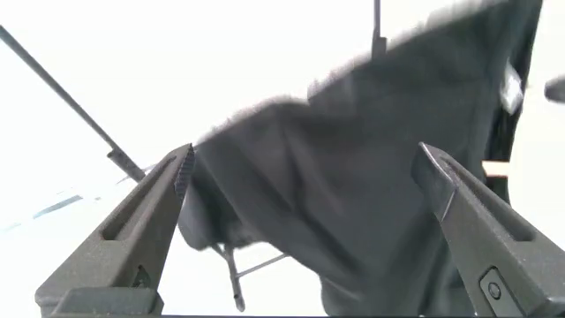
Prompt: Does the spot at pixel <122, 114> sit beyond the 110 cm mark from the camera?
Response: yes

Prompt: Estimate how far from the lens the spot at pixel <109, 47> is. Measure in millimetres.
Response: 1248 mm

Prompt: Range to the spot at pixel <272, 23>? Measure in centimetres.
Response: 142.3 cm

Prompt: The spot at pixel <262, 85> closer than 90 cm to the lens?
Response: no

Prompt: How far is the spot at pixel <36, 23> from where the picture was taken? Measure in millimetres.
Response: 1093 mm

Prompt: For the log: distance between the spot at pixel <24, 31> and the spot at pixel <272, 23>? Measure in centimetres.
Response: 103.5 cm

